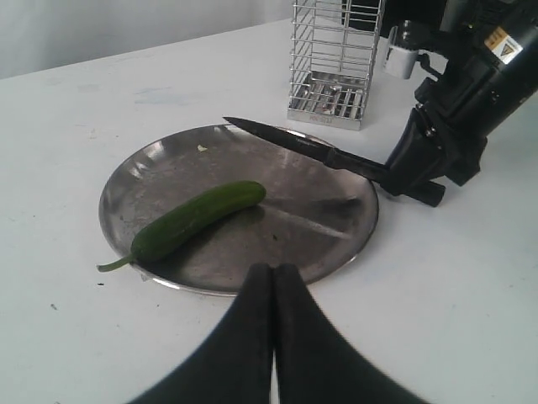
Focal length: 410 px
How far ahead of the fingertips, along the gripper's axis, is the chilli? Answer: around 22.1 cm
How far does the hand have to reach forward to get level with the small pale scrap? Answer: around 34.1 cm
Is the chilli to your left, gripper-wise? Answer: yes
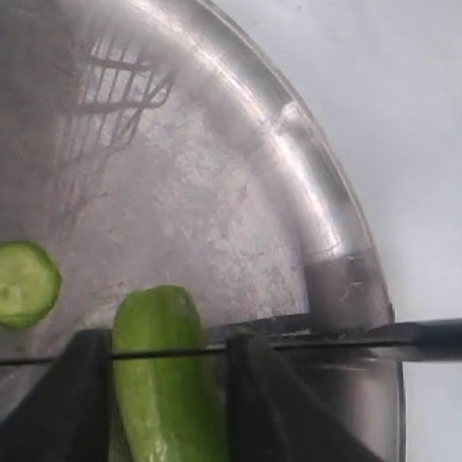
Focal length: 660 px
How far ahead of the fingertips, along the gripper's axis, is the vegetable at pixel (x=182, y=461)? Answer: around 0.9 cm
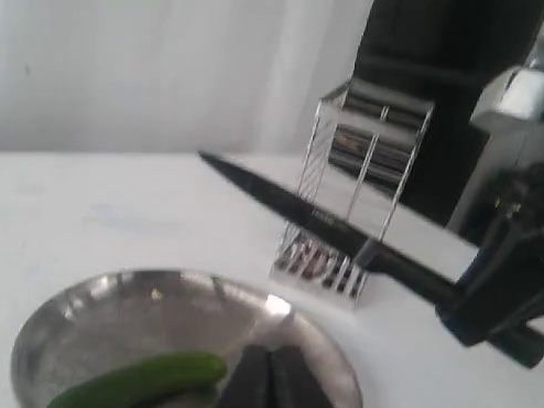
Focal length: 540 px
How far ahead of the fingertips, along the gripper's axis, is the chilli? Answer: around 20.2 cm
